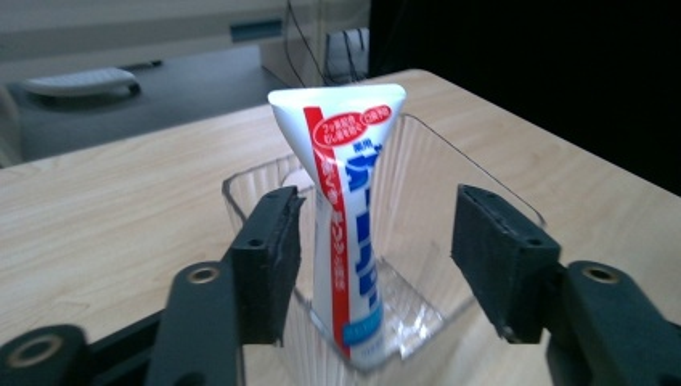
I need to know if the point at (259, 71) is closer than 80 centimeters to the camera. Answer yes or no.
No.
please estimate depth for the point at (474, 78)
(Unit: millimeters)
1138 millimeters.
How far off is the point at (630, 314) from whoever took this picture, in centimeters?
5.5 centimeters.
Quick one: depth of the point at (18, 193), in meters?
0.287 meters.
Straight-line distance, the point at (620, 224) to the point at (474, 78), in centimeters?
94.2 centimeters.
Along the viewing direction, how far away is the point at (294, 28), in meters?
1.413 meters.
